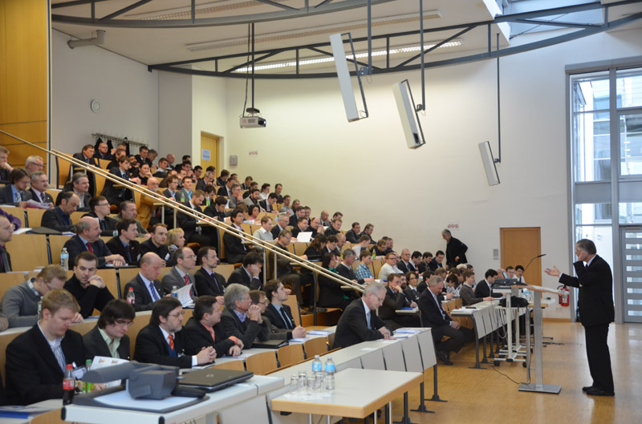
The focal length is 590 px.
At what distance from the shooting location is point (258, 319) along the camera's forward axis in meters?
5.21

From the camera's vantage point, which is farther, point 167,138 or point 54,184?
point 167,138

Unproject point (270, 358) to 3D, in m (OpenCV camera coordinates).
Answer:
(-0.39, 1.12, 4.50)

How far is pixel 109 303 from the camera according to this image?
3766mm

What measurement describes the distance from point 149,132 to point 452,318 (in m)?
8.55

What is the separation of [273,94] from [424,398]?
35.5 feet

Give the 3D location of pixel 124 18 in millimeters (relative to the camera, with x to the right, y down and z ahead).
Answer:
(-3796, -3742, 11453)

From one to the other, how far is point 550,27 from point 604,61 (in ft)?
4.51

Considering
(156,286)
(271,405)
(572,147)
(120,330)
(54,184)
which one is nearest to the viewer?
(271,405)

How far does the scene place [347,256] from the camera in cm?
912

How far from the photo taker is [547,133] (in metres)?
13.0

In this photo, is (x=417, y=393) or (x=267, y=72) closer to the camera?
(x=417, y=393)

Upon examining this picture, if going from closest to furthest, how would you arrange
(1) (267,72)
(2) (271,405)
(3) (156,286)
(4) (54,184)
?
(2) (271,405), (3) (156,286), (4) (54,184), (1) (267,72)

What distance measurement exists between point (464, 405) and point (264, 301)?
7.28 ft

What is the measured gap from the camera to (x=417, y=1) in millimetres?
10461

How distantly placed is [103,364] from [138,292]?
2469 millimetres

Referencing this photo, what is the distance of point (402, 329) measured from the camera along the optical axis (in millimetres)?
6133

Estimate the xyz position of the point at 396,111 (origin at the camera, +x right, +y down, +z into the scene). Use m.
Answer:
(1.82, -2.40, 14.17)

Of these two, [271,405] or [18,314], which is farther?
[18,314]

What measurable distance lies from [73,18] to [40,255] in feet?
22.4

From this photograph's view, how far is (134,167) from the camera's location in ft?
35.4

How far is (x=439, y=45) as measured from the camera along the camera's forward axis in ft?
40.9

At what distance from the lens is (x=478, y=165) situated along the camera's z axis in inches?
532
